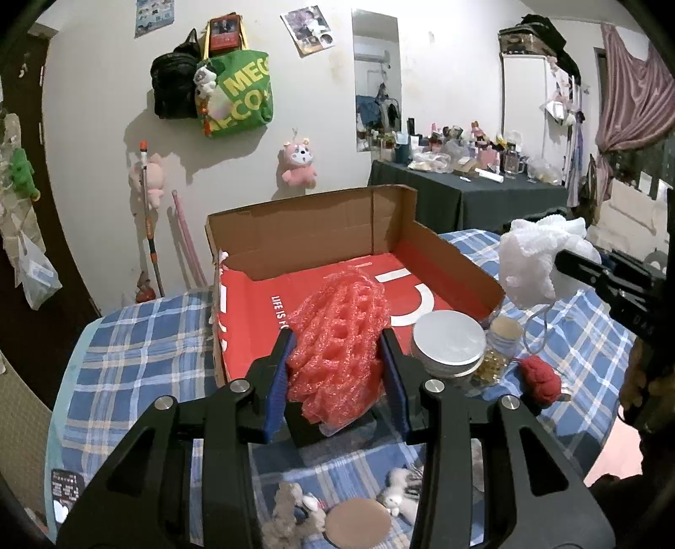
whats closer to the camera the silver lid near (449, 344) or point (447, 436)
Answer:
point (447, 436)
Distance of point (264, 468) from the lens in mm? Roughly is fine. Digits only.
Answer:
184
At what distance from the camera does the red knit charm near (542, 378) appear in mm? Roughly is fine. Digits only.
Answer:
211
Give me the depth of point (152, 185). Measure in mm. Roughly is fine. Digits only.
Answer:
903
Could you work out the distance between the open cardboard box near (312, 224) and the red knit charm near (542, 378) in mm? Roughly is fine. Digits only.
Answer:
408
Would you say the blue plaid table near (144, 338) is behind point (494, 184), depth-wise, from the camera's view? (yes/no)
Answer:
No.
Check if point (284, 162) is closer to camera than the open cardboard box near (312, 224). (yes/no)
Answer:
No.
Not the pixel distance, the real one: how far is the blue plaid table near (144, 338) from the silver lid near (449, 344) in mm? Roughly is fine. Digits only.
Answer:
417
